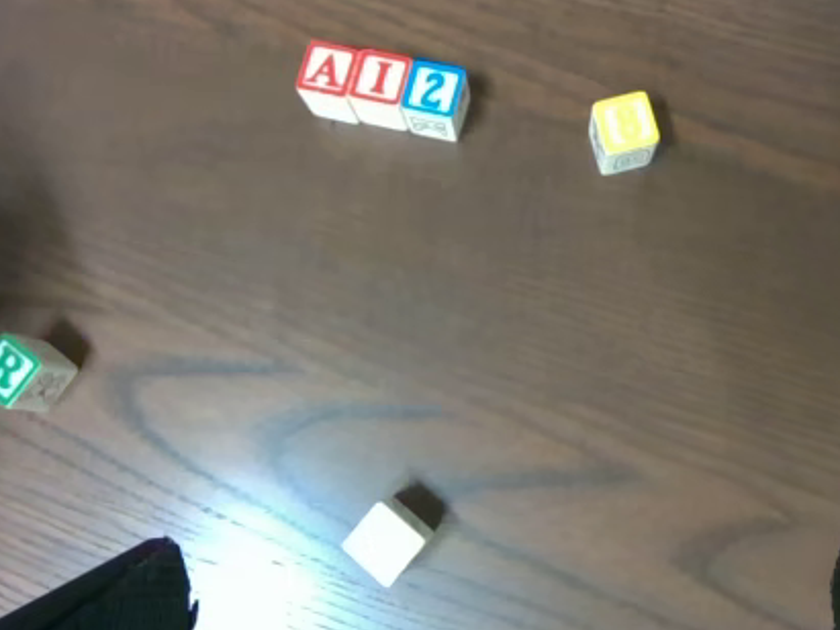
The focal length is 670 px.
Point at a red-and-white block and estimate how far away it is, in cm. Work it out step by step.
Location: (328, 72)
Edge pixels: (328, 43), (328, 117)
Apparent size = 117 - 43 = 74 px
True size ≈ 3.9 cm
Distance = focal length · true size / apparent size = 670 · 3.9 / 74 = 35.3 cm
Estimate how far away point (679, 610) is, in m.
0.340
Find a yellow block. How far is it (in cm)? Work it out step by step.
Location: (622, 113)
Edge pixels: (600, 130), (653, 115)
Apparent size = √((653 - 600)² + (130 - 115)²) = 55 px
True size ≈ 2.9 cm
Distance = focal length · true size / apparent size = 670 · 2.9 / 55 = 35.3 cm
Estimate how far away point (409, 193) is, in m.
0.383
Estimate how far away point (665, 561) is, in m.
0.344
